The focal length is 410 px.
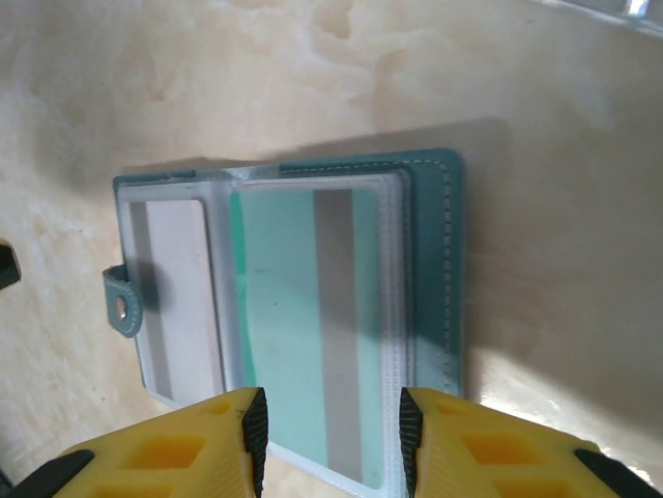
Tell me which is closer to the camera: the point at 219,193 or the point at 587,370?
the point at 587,370

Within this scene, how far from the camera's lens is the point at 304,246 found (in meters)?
0.117

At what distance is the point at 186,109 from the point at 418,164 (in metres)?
0.098

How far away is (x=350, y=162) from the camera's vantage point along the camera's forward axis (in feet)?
0.387

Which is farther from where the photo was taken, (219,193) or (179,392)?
(179,392)

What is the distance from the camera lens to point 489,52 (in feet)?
0.311

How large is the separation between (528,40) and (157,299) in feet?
0.503

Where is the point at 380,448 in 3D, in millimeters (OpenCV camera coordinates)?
(14, 55, 114)

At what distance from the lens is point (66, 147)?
0.212 m

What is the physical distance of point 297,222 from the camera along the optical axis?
0.117 metres

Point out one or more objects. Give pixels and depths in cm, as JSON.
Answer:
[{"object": "whitish striped card", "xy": [175, 301], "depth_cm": 16.0}]

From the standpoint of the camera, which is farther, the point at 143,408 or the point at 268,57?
the point at 143,408

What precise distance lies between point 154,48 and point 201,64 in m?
0.029

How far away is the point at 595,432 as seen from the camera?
9.6 cm

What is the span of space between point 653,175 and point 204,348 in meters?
0.144

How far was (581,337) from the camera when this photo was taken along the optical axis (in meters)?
0.094

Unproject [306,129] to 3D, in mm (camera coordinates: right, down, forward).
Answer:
(-8, -39, 127)

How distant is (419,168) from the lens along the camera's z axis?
10.4 centimetres
